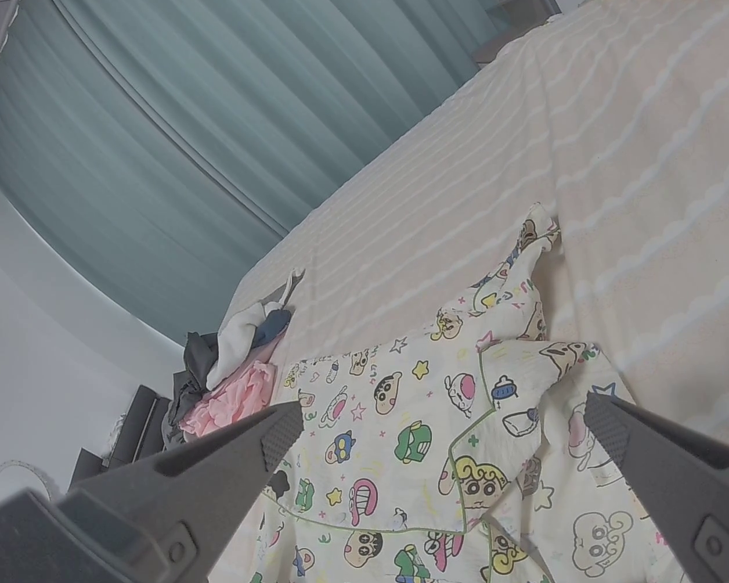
- Tell me the distance from the viewpoint to pixel [580, 249].
- 0.262m
- Pixel [577, 515] — depth?
- 0.150m
- If I'm looking through this camera, how far away is pixel [599, 184]?
- 0.270m
- Please determine whether pixel [318, 117] is closer to the camera than pixel [358, 346]. Reply YES or NO.
- NO
